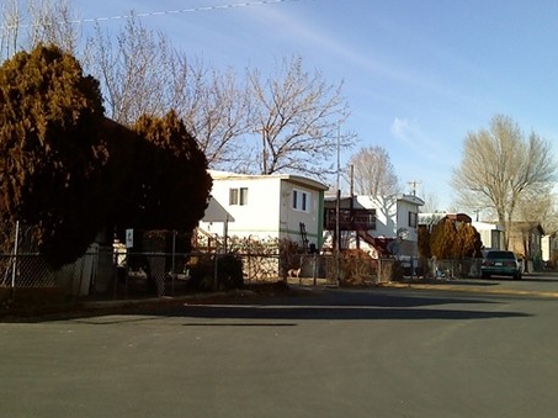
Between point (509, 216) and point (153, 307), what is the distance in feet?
219

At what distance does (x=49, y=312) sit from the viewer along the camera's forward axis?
14.4 m

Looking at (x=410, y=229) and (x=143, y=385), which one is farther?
(x=410, y=229)

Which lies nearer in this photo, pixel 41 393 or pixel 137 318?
pixel 41 393

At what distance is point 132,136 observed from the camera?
19.6m

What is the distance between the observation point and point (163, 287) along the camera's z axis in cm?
1907

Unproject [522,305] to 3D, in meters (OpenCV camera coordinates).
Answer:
(7.45, 2.94, 22.70)

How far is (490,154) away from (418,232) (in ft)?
92.3

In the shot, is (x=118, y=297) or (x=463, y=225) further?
(x=463, y=225)

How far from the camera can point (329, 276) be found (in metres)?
30.3

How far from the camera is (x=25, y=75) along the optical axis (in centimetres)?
1513

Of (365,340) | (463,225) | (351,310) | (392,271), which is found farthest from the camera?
(463,225)

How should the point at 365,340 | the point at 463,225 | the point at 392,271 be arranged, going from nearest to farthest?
the point at 365,340, the point at 392,271, the point at 463,225

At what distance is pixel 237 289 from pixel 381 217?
116ft

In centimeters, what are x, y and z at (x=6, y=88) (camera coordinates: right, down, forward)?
(-567, -251, 1480)

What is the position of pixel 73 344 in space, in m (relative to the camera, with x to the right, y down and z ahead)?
(-3.10, 2.04, 10.82)

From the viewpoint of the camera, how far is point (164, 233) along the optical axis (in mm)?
19299

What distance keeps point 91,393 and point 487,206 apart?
75.1 metres

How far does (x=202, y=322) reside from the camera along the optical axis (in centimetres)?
1454

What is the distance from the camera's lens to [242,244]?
3255 cm

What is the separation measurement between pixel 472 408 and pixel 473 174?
73.1 m

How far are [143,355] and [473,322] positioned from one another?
29.5ft

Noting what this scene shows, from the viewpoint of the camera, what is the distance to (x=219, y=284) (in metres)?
22.0
